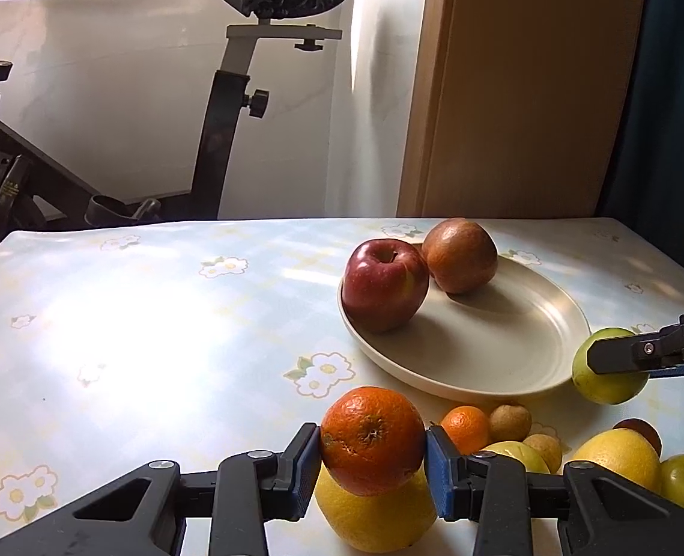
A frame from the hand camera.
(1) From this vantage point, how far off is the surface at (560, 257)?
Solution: 0.509 metres
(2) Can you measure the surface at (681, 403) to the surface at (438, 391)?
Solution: 0.237 metres
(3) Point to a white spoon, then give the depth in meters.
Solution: can't see any white spoon
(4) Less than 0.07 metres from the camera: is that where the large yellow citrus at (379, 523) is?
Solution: no
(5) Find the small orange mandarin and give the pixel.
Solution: (466, 430)
